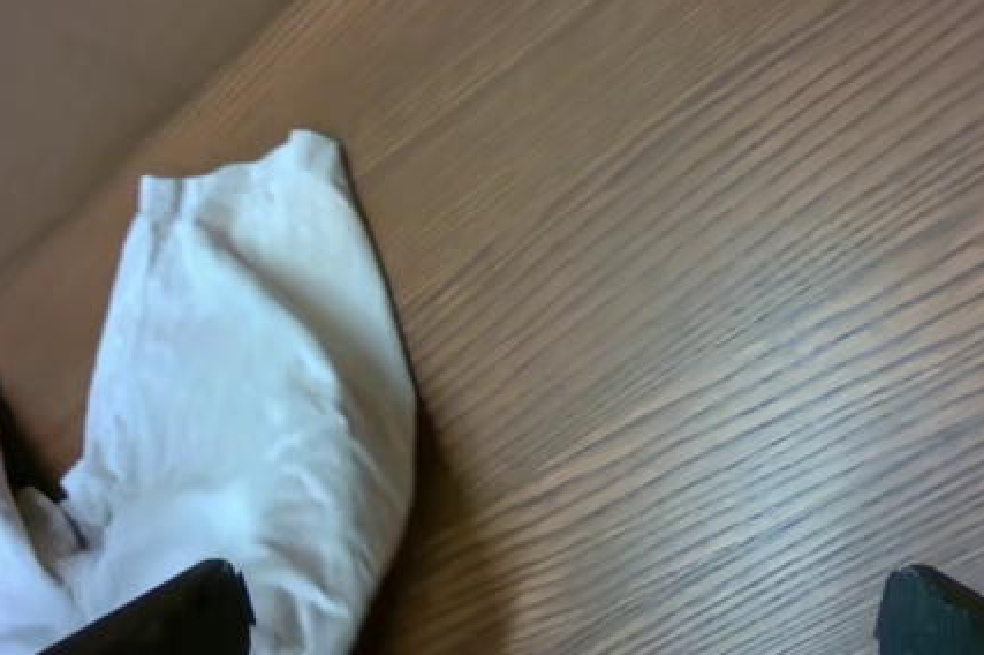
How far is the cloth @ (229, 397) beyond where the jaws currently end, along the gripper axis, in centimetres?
29.5
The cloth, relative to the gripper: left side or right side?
left
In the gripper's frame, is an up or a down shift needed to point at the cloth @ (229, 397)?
down
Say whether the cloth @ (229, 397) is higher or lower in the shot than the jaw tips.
higher
